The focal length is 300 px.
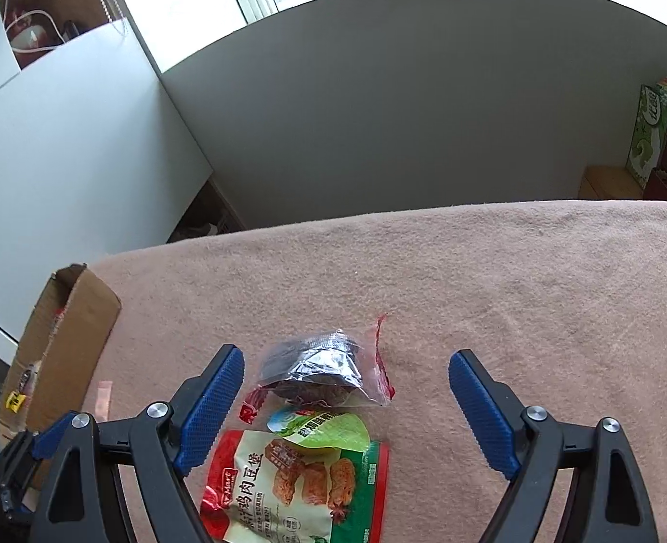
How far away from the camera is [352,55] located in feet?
1.472

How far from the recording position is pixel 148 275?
0.277m

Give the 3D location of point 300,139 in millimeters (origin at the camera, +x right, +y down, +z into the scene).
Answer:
(-75, -295, 616)

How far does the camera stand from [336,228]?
8.80 inches

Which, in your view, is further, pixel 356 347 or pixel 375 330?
pixel 375 330

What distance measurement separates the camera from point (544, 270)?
14.7 centimetres

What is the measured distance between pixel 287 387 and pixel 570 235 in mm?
200

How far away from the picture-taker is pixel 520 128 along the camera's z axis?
0.481m

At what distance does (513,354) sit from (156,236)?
65.3cm

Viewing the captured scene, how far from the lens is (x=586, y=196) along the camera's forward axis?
1.681ft

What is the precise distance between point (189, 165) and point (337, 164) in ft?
1.215

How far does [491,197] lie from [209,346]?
69.0cm

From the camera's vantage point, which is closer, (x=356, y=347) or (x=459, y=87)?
(x=356, y=347)

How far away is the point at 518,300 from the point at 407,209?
608 mm

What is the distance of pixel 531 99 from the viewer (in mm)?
422

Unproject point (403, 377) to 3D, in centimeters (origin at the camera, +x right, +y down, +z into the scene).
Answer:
(3.5, 5.4, 14.2)

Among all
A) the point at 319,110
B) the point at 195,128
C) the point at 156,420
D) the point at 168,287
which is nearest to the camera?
the point at 156,420

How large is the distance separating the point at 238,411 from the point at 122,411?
0.124 m

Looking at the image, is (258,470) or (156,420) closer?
(156,420)

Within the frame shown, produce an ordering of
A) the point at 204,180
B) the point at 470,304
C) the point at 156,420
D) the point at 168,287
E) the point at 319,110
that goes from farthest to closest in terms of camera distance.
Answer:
the point at 204,180, the point at 319,110, the point at 168,287, the point at 470,304, the point at 156,420

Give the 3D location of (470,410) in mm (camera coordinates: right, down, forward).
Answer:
(46, 47, 85)

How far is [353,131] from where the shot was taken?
0.582m

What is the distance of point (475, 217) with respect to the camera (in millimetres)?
188
